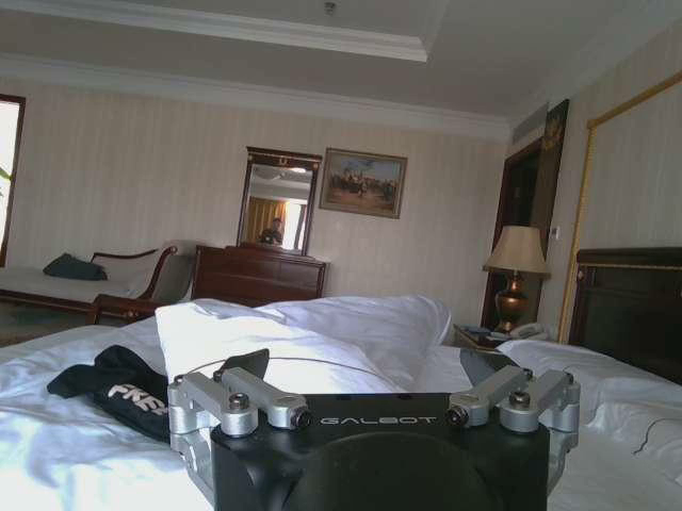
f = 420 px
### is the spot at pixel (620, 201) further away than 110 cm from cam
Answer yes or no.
Yes

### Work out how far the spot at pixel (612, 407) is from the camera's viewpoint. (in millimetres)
1164 mm, roughly.

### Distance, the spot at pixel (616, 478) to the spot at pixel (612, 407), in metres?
0.302 m or so.

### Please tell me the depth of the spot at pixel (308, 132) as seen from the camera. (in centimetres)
Somewhere near 400.0 cm.

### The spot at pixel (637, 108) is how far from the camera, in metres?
The camera is 2.046 m from the spot at pixel (637, 108).

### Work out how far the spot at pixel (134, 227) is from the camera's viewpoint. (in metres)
Roughly 4.055 m.

